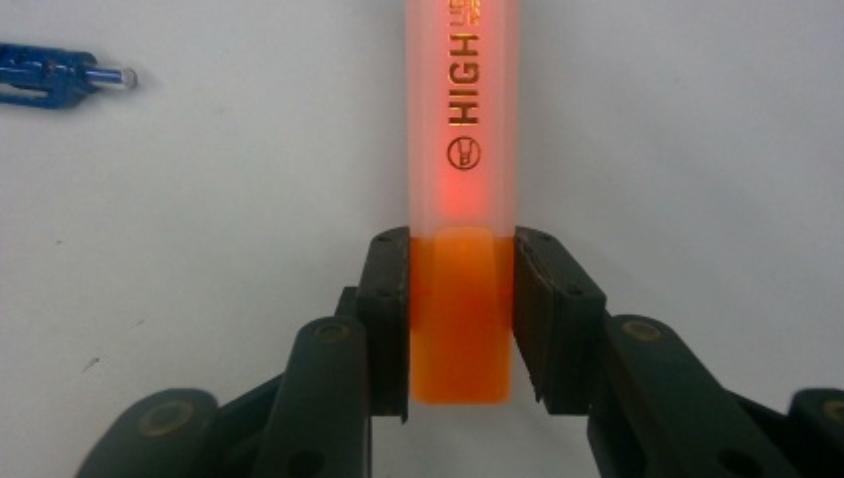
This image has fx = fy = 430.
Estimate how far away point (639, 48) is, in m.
0.123
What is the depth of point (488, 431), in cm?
13.0
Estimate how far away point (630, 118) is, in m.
0.125
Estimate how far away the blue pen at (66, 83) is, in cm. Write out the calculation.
Physical span: about 1.4 cm
Edge pixels: (64, 106), (69, 52)
Apparent span = sqrt((69 - 64)^2 + (106 - 52)^2) = 54 px
Depth = focal length * physical span / apparent span = 430 * 1.4 / 54 = 11.1 cm
